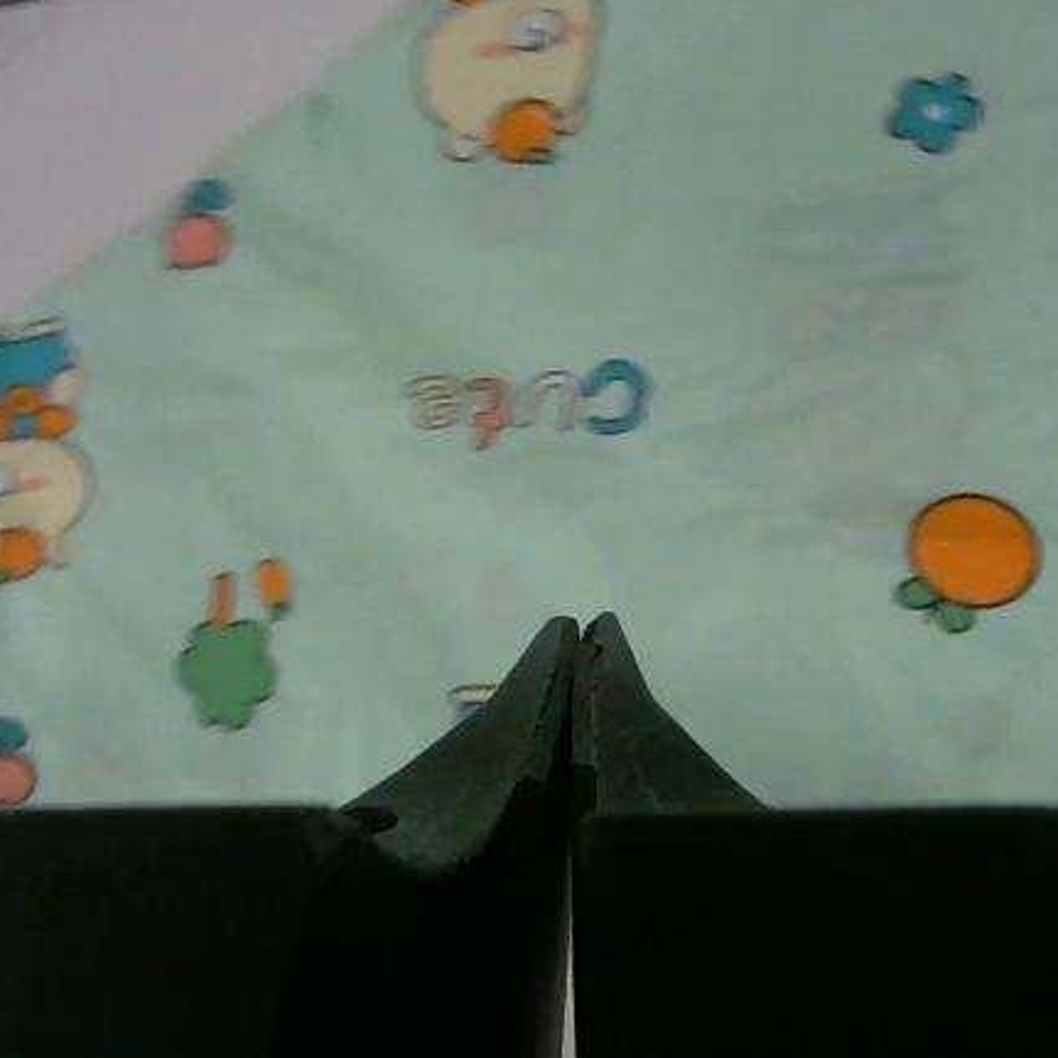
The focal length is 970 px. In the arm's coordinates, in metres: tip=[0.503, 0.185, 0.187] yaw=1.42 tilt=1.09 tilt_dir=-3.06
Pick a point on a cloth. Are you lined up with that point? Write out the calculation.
Cloth: at (671, 288)
Spot straight below the gripper: (815, 654)
Offset right in the picture ≈ -0.041 m
Offset up in the picture ≈ 0.119 m
Picture right, in the arm's axes = (cos(yaw), sin(yaw)) = (cos(1.42), sin(1.42)) = (0.150, 0.989)
Picture up, in the arm's axes = (-sin(yaw), cos(yaw)) = (-0.989, 0.150)
Move = offset right · picture right + offset up · picture up = -0.041 · (0.150, 0.989) + 0.119 · (-0.989, 0.150) = (-0.124, -0.023) m
Goal = tip + move = (0.503, 0.185) + (-0.124, -0.023) = (0.379, 0.162) m
Length of the move = √((-0.124)² + (-0.023)²) = 0.126 m
Lined up (within 0.02 m)? 0.126 ≥ 0.02, so no
